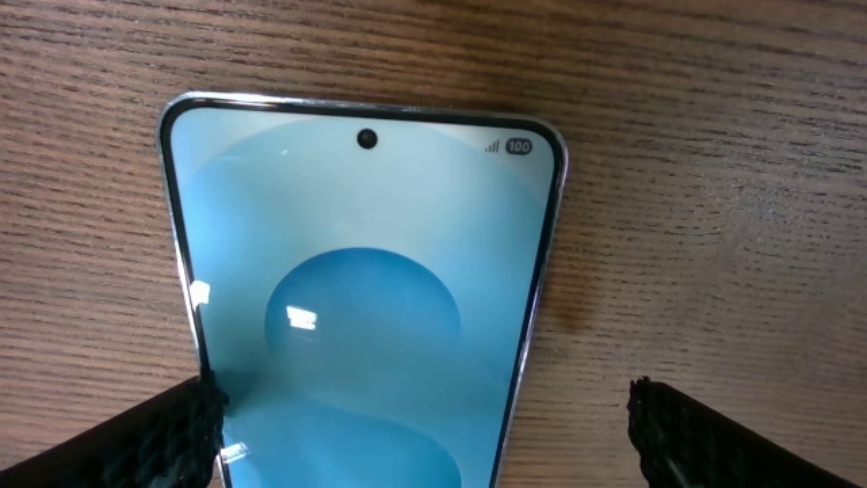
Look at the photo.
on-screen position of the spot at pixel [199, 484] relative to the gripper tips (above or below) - below
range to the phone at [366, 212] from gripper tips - 4.3 cm
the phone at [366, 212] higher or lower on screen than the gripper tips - higher
